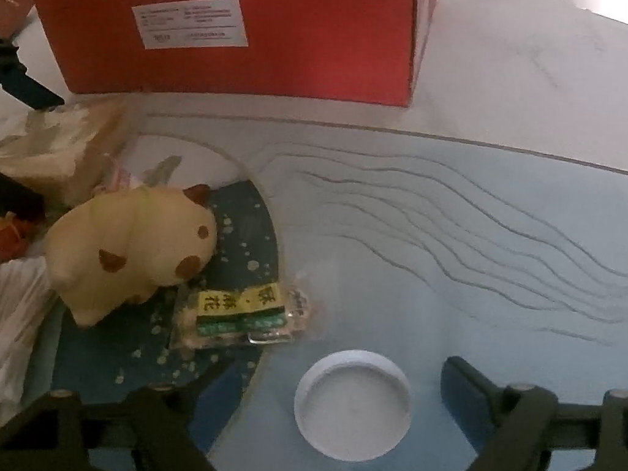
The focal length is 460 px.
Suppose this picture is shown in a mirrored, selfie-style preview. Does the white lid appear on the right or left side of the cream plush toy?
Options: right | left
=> left
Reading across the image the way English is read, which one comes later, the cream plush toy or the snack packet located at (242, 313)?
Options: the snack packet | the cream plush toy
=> the snack packet
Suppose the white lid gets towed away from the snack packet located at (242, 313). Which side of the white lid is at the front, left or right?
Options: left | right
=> right
